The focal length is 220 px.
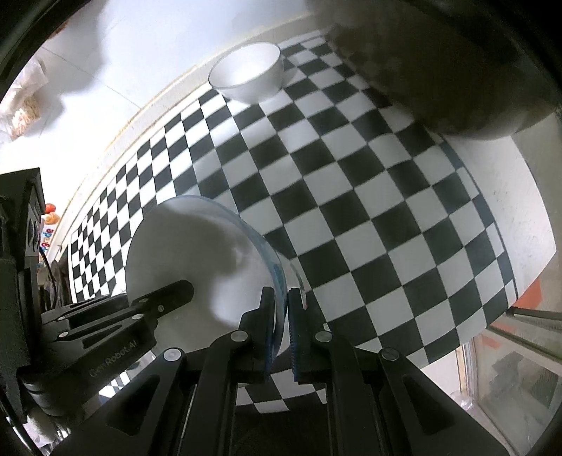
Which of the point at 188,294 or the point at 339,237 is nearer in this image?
the point at 188,294

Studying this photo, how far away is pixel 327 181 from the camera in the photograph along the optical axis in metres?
0.24

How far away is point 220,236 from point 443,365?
279mm

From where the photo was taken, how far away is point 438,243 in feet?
0.62

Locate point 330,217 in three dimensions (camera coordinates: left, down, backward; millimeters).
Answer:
(-55, -23, -230)

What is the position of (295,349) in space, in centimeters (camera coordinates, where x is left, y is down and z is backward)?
(-0.6, 4.1, -7.3)

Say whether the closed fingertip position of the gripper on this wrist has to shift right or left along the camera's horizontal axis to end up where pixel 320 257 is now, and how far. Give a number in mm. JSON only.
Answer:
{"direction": "right", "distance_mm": 42}

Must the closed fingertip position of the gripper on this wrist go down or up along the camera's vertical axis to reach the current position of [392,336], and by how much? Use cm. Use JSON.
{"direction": "down", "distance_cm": 6.9}

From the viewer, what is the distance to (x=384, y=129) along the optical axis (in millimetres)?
221

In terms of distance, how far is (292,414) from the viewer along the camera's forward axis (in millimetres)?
209

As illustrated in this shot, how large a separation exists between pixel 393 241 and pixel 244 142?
22.9 cm

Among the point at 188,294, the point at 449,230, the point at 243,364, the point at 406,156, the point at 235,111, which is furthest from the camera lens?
the point at 235,111

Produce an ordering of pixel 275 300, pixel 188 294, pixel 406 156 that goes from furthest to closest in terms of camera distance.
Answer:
pixel 406 156
pixel 188 294
pixel 275 300

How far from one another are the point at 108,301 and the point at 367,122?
330 millimetres

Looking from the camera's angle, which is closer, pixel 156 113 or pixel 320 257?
pixel 320 257

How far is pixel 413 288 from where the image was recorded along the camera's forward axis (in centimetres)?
19.2

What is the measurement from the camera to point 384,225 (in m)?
0.21

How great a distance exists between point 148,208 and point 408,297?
0.41 meters

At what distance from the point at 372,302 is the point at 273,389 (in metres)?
0.16

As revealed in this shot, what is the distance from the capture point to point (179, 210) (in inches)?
4.95

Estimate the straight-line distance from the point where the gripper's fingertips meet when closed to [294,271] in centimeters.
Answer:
10.4

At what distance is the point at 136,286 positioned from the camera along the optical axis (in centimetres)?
13.1

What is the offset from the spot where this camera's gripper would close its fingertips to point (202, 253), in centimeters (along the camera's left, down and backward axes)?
(6.2, -2.5, -3.3)

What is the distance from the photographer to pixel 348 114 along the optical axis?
23.8 centimetres

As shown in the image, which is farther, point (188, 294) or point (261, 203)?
point (261, 203)

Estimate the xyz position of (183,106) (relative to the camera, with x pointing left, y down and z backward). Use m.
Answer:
(0.190, -0.261, -0.339)

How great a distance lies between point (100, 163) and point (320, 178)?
52.0 centimetres
